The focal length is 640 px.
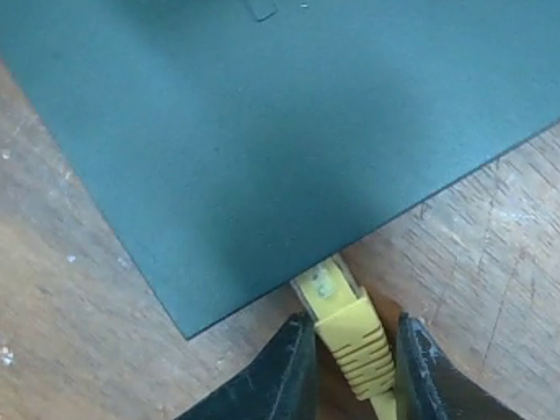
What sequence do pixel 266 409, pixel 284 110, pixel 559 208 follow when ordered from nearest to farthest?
pixel 266 409, pixel 284 110, pixel 559 208

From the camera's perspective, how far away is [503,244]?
0.146 m

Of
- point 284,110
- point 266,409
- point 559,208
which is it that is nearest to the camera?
point 266,409

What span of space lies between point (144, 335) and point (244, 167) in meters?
0.063

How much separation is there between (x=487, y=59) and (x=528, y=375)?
0.081 meters

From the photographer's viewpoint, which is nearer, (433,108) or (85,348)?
(433,108)

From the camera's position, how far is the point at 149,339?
0.155 m

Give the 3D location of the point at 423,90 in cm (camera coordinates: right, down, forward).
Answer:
(2.5, -2.0, 10.9)

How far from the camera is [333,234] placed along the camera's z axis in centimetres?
11.0

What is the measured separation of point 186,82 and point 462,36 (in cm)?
4.8

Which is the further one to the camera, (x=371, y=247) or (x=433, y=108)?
(x=371, y=247)

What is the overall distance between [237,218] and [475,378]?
77mm

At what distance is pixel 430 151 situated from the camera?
0.356ft

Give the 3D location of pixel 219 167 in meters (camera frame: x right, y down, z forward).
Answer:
(-0.010, -0.007, 0.112)

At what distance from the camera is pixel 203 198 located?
0.113 m

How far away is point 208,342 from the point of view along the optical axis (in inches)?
6.08

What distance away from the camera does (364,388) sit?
0.461 feet

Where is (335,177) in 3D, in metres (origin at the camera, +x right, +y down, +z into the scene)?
(0.010, -0.005, 0.109)

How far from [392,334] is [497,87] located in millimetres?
66

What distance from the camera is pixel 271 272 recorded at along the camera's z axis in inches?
4.47

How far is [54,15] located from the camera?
115mm

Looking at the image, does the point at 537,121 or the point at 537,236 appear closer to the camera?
the point at 537,121
